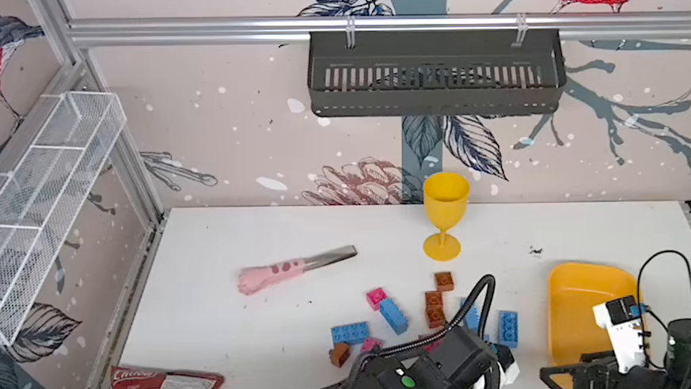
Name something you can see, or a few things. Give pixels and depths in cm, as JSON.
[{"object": "yellow plastic goblet", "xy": [443, 246], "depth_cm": 118.1}]
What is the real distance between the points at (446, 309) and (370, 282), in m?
0.154
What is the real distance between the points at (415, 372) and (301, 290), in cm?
49.8
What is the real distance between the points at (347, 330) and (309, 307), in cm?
10.7
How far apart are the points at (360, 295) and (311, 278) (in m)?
0.112
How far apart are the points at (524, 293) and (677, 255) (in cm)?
48.4
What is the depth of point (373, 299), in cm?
107.1
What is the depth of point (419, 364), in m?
0.665
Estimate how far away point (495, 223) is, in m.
1.218
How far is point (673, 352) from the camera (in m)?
0.654
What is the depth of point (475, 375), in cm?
66.3
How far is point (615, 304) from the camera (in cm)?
72.6
